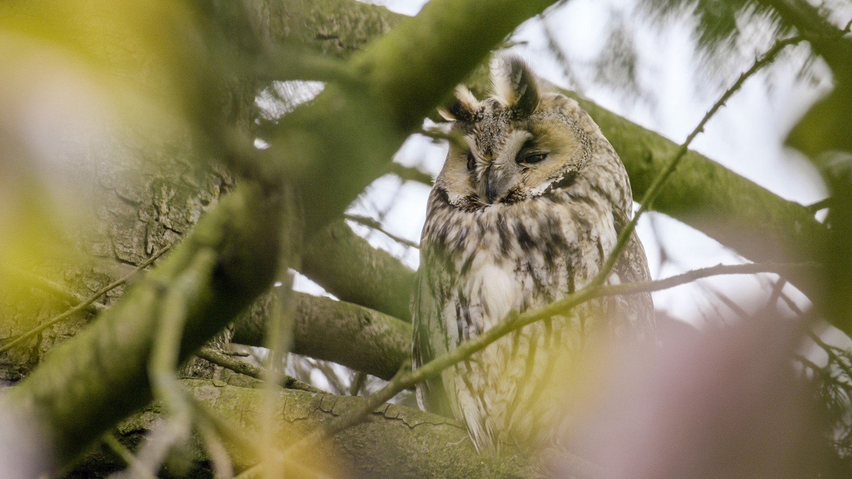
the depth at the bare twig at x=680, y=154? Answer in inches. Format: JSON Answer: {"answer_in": 28.5}
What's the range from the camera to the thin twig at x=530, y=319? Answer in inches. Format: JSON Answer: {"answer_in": 27.6}
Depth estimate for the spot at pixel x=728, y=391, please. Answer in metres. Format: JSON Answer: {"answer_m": 0.787}
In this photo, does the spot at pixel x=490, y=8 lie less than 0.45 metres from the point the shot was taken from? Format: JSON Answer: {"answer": false}
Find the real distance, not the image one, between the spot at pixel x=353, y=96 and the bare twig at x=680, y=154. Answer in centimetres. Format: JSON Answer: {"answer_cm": 26.1}
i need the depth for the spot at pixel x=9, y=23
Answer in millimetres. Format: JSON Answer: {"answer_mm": 747}
